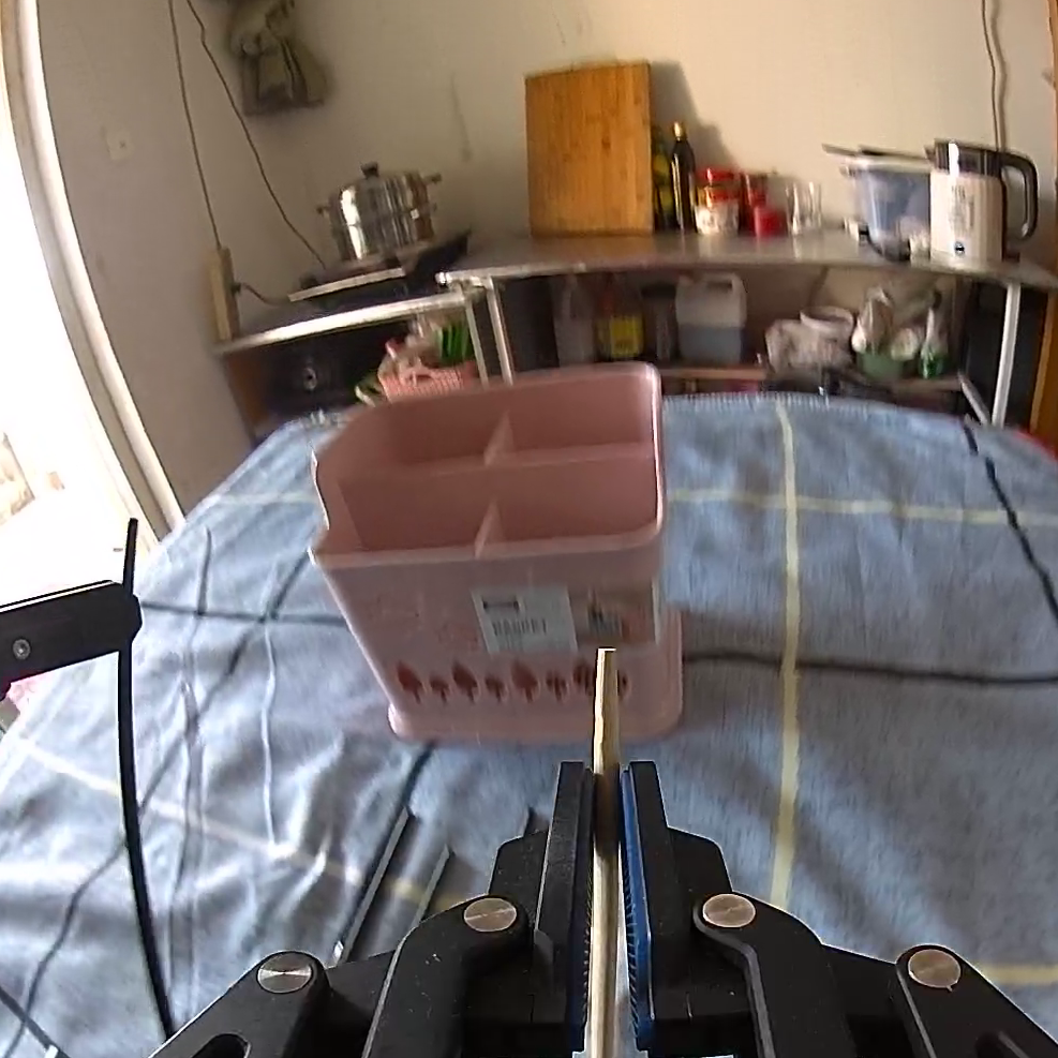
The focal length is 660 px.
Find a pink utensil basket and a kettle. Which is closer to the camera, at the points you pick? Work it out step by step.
Pink utensil basket: at (487, 549), depth ≈ 24.2 cm
Kettle: at (969, 191), depth ≈ 81.5 cm
Compare the depths: 24.2 < 81.5
Closer: pink utensil basket
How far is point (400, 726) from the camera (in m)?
0.318
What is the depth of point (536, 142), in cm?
127.2
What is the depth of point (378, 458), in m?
0.301
